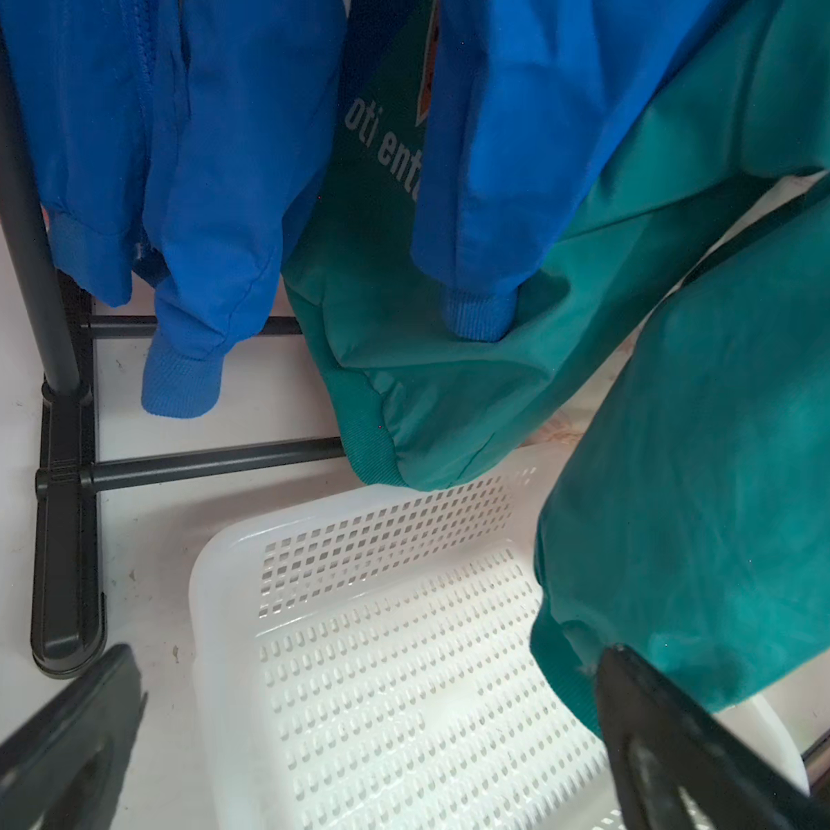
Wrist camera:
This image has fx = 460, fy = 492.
the white basket @ x=380, y=707 horizontal offset from tool tip: right 0.5 inches
fingertip approach offset of the white basket @ x=380, y=707: 5.7 inches
TCP vertical move in camera frame for the white basket @ x=380, y=707: down
